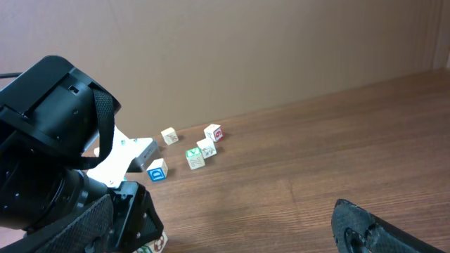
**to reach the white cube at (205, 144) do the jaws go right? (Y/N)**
N.

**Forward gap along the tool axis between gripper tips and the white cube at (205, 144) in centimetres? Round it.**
35 centimeters.

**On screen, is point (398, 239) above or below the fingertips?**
Below.

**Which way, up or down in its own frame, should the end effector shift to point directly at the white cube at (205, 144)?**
Down.

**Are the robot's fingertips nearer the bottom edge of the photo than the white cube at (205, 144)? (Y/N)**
Y.

